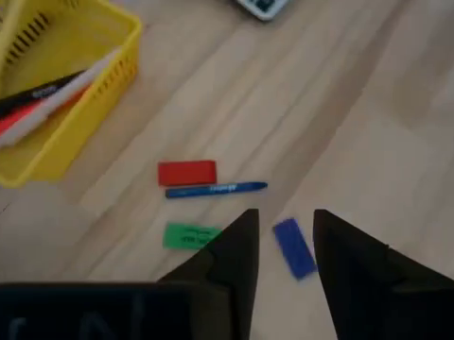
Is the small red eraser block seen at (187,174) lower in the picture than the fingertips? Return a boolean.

False.

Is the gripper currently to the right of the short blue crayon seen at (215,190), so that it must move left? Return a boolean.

True

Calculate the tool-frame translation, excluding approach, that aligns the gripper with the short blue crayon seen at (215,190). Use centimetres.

5.1 cm to the left, 5.0 cm down.

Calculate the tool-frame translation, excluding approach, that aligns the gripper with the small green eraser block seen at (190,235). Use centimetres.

7.0 cm to the left, 8.0 cm down.

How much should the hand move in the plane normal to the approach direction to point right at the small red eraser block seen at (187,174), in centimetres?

7.5 cm to the left, 3.6 cm down.

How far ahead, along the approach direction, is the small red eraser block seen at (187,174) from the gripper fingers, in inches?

6.0 in.

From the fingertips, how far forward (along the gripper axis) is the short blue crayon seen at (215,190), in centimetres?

14.9 cm.

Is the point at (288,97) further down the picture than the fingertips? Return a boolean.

False.

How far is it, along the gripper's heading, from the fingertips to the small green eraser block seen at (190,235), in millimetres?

125 mm.

